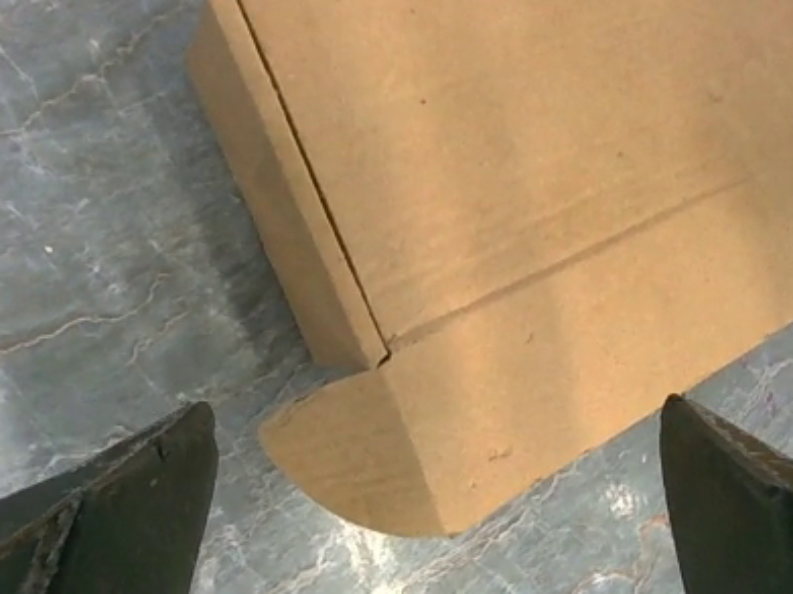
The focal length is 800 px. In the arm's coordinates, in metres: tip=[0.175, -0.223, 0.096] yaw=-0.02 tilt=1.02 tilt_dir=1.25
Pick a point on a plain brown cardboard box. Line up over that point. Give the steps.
Plain brown cardboard box: at (536, 138)
Spot straight below the gripper: (357, 418)
Error right in the picture: about 0.045 m
Error up in the picture: about 0.070 m
Picture right, in the arm's axes = (cos(yaw), sin(yaw)) = (cos(-0.02), sin(-0.02)) = (1.000, -0.020)
Picture up, in the arm's axes = (-sin(yaw), cos(yaw)) = (0.020, 1.000)
Move = error right * picture right + error up * picture up = 0.045 * (1.000, -0.020) + 0.070 * (0.020, 1.000) = (0.046, 0.069) m
Goal = tip + move = (0.175, -0.223) + (0.046, 0.069) = (0.221, -0.154) m
Length of the move = sqrt(0.046^2 + 0.069^2) = 0.083 m
Lined up to begin with (within 0.02 m)? 0.083 >= 0.02, so no
